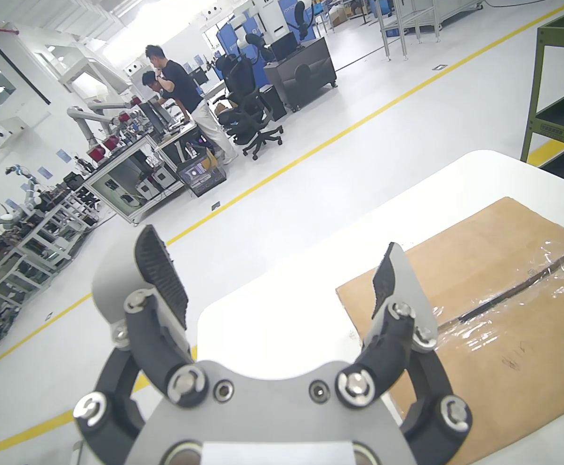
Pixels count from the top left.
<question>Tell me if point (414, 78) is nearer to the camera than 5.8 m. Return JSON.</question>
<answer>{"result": true}</answer>
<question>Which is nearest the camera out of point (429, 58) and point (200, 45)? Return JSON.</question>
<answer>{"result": "point (429, 58)"}</answer>
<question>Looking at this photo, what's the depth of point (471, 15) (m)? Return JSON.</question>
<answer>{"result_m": 2.89}</answer>
